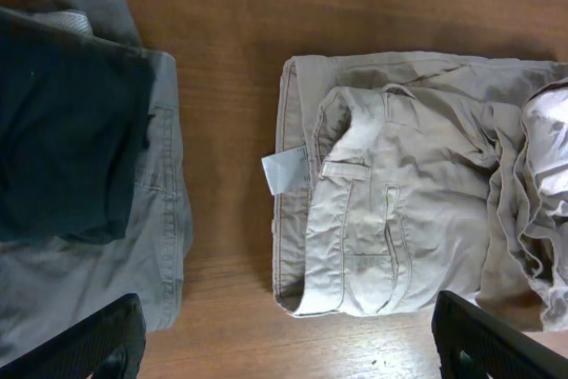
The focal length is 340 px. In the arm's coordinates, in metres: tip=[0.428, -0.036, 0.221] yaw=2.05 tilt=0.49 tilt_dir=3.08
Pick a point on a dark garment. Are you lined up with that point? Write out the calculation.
Dark garment: pixel (53, 90)
Spot straight below the gripper: (224, 217)
Gap right in the picture ≈ -0.110 m
Gap up in the picture ≈ 0.089 m
Picture right, in the arm's axes = (cos(yaw), sin(yaw)) = (cos(2.05), sin(2.05)) = (-0.461, 0.887)
Picture up, in the arm's axes = (-sin(yaw), cos(yaw)) = (-0.887, -0.461)
Move = gap right · picture right + gap up · picture up = -0.110 · (-0.461, 0.887) + 0.089 · (-0.887, -0.461) = (-0.028, -0.139) m
New position = tip + move = (0.428, -0.036) + (-0.028, -0.139) = (0.400, -0.175) m
Distance to move = √((-0.028)² + (-0.139)²) = 0.142 m
Lined up (within 0.02 m)? 0.142 ≥ 0.02, so no
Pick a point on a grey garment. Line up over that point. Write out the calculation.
Grey garment: pixel (29, 285)
Spot straight below the gripper: (224, 217)
Gap right in the picture ≈ -0.134 m
Gap up in the picture ≈ -0.037 m
Picture right, in the arm's axes = (cos(yaw), sin(yaw)) = (cos(2.05), sin(2.05)) = (-0.461, 0.887)
Picture up, in the arm's axes = (-sin(yaw), cos(yaw)) = (-0.887, -0.461)
Move = gap right · picture right + gap up · picture up = -0.134 · (-0.461, 0.887) + (-0.037) · (-0.887, -0.461) = (0.095, -0.102) m
New position = tip + move = (0.428, -0.036) + (0.095, -0.102) = (0.523, -0.138) m
Distance to move = √(0.095² + (-0.102)²) = 0.139 m
Lined up to begin with (within 0.02 m)? 0.139 ≥ 0.02, so no
